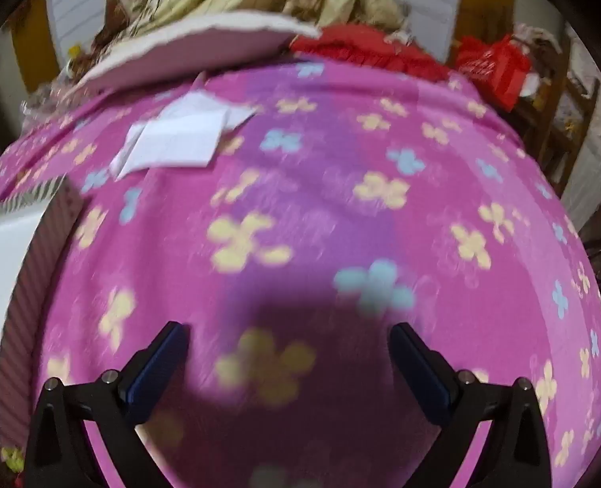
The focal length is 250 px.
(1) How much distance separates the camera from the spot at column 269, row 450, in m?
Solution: 0.076
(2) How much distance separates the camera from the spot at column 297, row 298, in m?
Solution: 0.120
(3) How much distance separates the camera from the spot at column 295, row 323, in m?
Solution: 0.113
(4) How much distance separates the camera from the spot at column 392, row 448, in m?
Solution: 0.077
